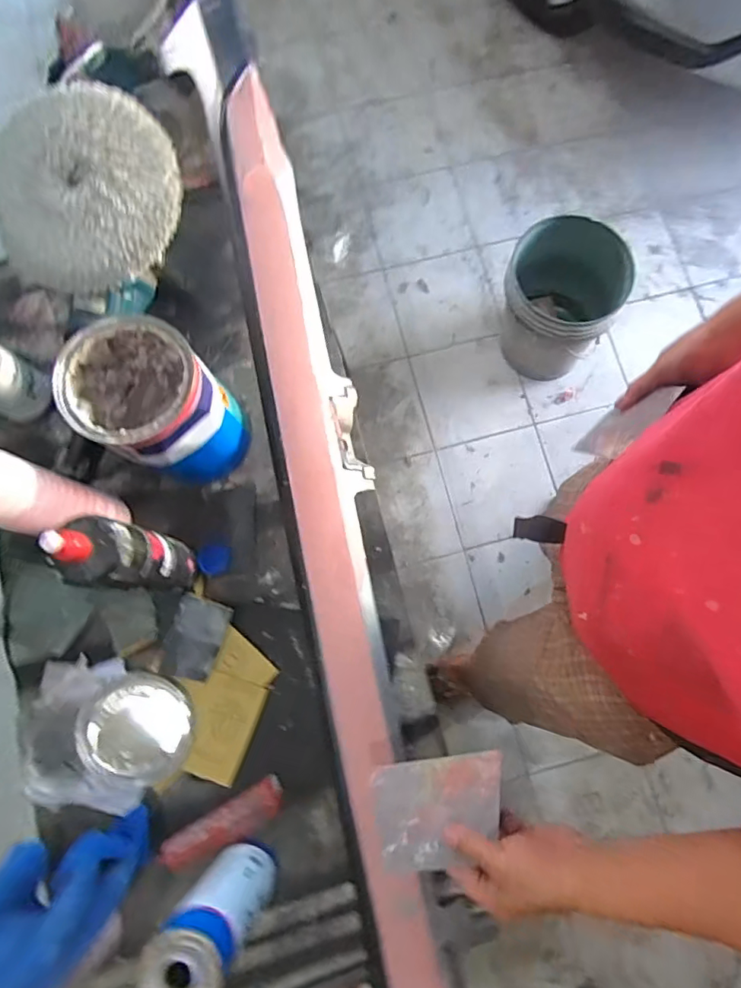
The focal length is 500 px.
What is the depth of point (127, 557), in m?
0.584
